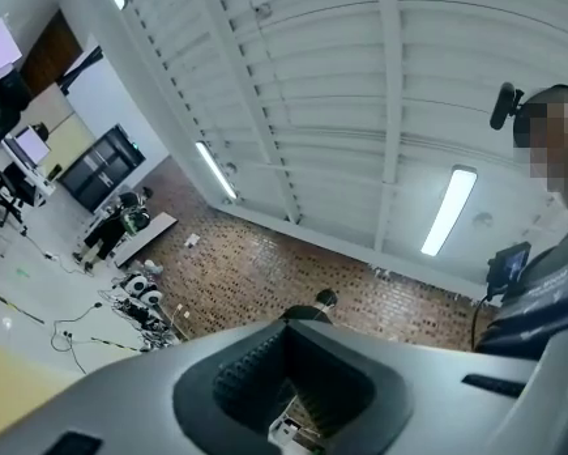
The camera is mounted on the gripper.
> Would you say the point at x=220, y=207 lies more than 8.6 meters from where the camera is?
no
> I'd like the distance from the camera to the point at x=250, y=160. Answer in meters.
3.0 meters
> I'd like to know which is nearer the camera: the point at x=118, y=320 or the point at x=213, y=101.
the point at x=118, y=320
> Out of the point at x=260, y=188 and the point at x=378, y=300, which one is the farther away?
the point at x=260, y=188
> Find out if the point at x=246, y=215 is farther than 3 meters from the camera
yes
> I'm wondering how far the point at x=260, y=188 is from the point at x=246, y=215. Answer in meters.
0.7 meters
